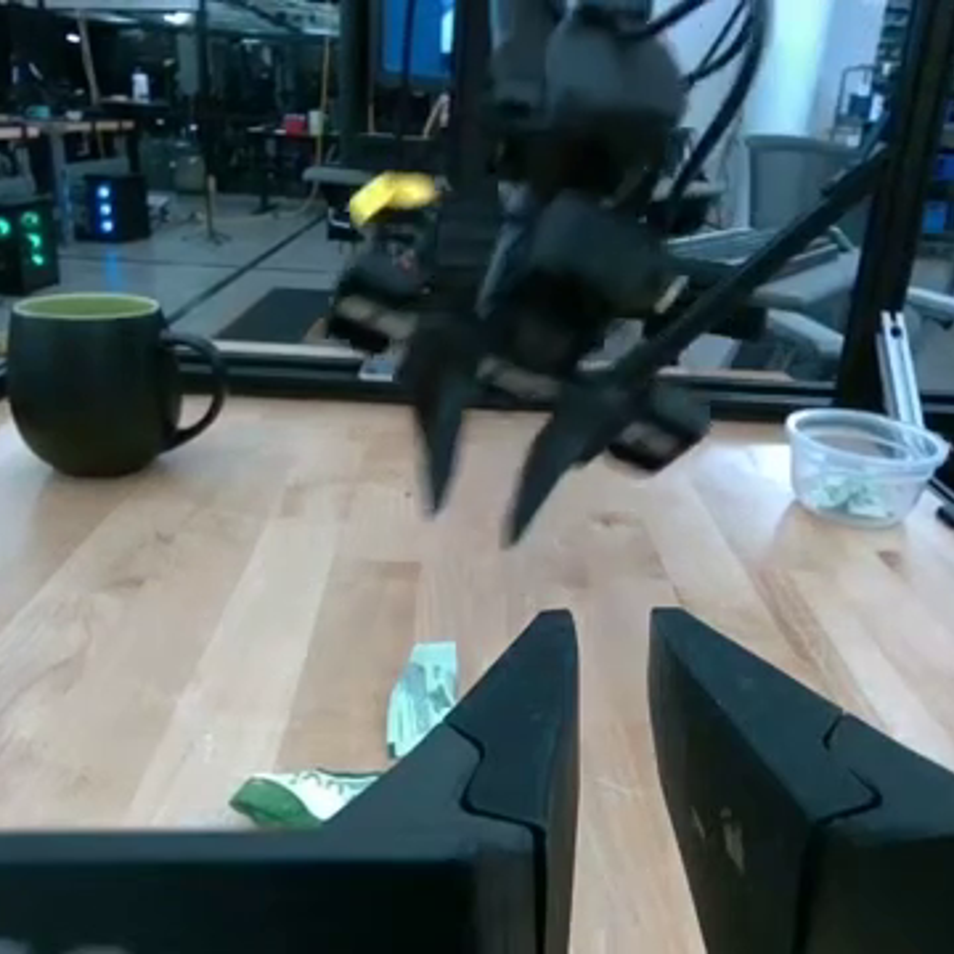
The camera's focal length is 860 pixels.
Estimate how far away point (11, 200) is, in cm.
371.6
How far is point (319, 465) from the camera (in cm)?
59.9
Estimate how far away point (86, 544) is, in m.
0.473
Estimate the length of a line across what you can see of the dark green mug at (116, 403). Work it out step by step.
Actual span ≈ 11.9 cm
Edge pixels: (116, 295), (116, 475)
Apparent span = 475 - 295 = 180 px
